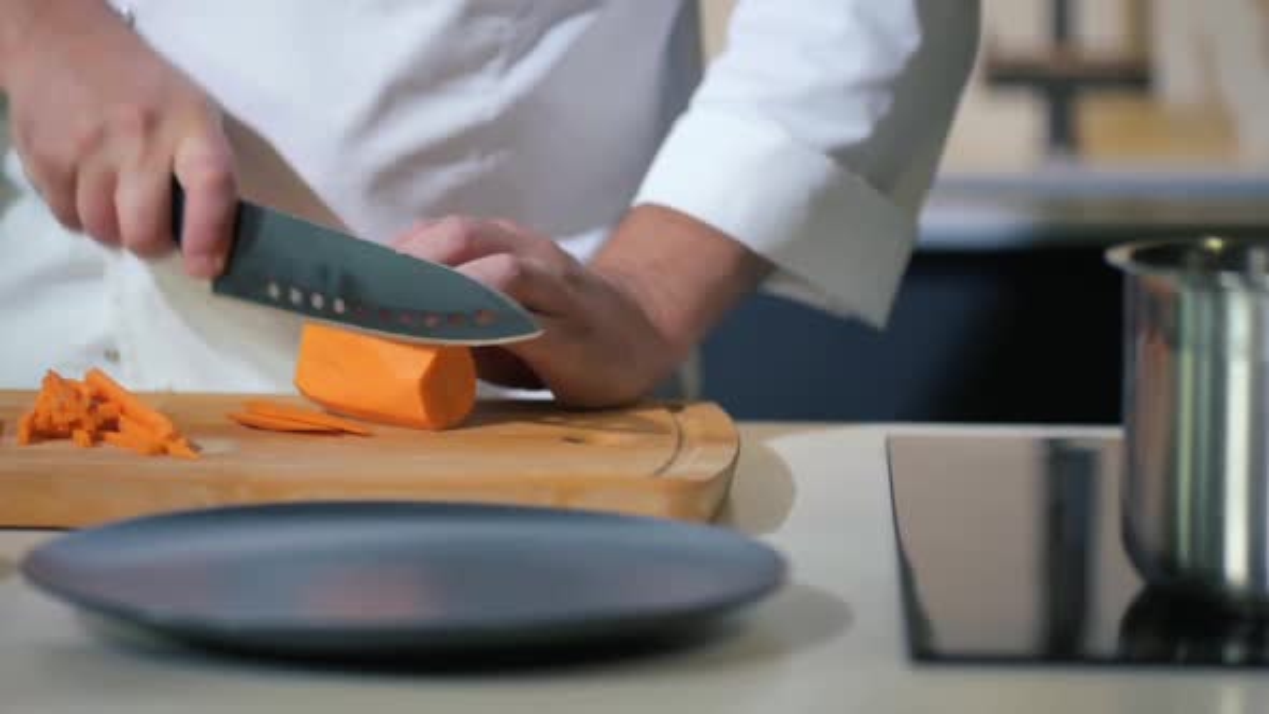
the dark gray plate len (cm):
28
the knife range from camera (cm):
135
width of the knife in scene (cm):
4
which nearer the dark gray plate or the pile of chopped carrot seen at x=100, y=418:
dark gray plate
